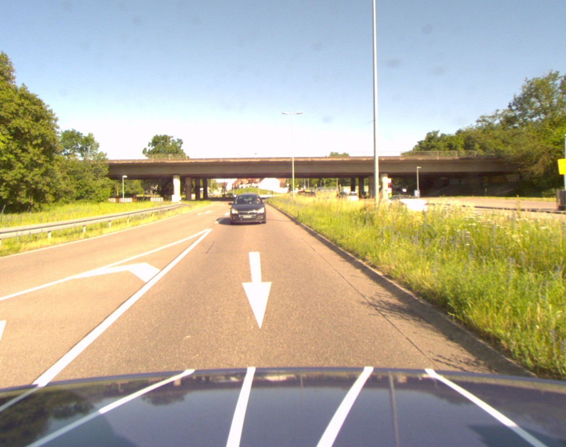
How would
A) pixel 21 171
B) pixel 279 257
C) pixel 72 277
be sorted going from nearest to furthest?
pixel 72 277 < pixel 279 257 < pixel 21 171

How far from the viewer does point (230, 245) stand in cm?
1102

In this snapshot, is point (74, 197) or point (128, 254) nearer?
point (128, 254)

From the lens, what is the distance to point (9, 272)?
794 cm

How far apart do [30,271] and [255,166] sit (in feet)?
160

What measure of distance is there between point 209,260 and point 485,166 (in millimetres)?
59281

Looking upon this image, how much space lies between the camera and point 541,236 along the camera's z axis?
6.15 m

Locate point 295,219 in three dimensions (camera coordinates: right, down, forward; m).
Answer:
(0.49, -0.24, 17.67)

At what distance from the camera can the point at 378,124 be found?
13.2 meters

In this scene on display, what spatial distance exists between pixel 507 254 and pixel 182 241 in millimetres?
9352

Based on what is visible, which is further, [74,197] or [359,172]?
[359,172]

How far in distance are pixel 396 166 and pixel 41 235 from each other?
52854 mm

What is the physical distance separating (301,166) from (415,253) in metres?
50.1

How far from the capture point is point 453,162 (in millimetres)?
56511

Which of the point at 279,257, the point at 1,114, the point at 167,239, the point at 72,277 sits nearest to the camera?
the point at 72,277

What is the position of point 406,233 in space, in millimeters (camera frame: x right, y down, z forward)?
(2626, 191, 7878)

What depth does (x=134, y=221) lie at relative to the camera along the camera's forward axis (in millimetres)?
17977

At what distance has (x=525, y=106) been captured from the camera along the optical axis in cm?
5024

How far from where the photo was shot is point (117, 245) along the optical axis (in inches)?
465

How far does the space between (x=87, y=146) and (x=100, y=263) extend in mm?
45279

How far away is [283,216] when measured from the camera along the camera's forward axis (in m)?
21.7

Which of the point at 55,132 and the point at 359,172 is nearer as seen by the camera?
the point at 55,132

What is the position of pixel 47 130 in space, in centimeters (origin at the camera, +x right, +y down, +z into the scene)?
(-1498, -583, 2017)
